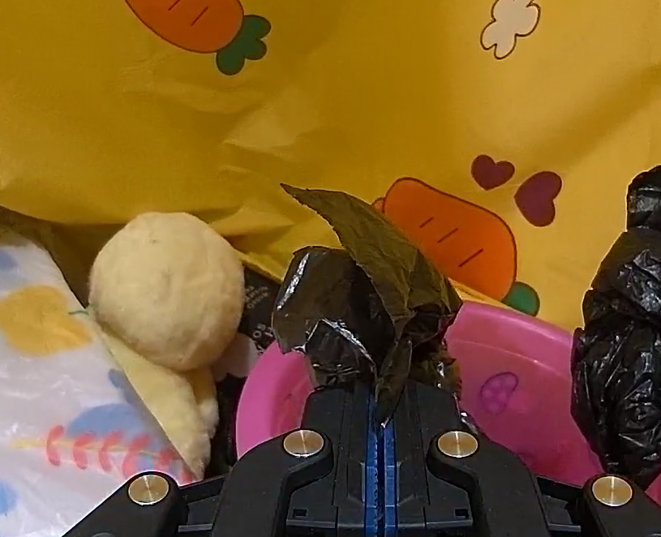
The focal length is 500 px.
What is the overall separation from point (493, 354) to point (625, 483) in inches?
10.54

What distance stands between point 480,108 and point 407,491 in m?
0.363

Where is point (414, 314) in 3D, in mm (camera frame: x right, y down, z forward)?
(20, 11, 114)

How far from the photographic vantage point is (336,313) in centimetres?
11.3

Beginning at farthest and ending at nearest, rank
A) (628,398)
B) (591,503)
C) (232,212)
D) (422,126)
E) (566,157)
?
(232,212) → (422,126) → (566,157) → (628,398) → (591,503)

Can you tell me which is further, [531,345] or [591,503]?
[531,345]

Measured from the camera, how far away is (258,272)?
56.6 cm

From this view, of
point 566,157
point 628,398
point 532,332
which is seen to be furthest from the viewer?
point 566,157

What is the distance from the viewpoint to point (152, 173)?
47.2 centimetres

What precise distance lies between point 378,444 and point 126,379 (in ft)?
0.900

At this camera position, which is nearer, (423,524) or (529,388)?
(423,524)

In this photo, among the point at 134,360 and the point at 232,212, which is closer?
the point at 134,360

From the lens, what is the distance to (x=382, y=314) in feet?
0.372

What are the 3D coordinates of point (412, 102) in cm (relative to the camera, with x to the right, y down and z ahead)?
(7.4, -15.3, 43.4)

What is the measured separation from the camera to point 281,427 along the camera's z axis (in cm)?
21.8

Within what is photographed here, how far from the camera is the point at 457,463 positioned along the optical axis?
78 mm

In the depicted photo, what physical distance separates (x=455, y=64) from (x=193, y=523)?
0.410 m

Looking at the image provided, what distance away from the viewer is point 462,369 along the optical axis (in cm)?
33.4

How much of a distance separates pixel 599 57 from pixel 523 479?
1.143 feet

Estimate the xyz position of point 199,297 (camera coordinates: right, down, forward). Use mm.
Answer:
(-106, 24, 391)

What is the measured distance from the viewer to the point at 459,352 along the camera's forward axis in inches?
12.98

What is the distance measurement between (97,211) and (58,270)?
7.8 centimetres

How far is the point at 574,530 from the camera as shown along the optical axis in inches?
2.56
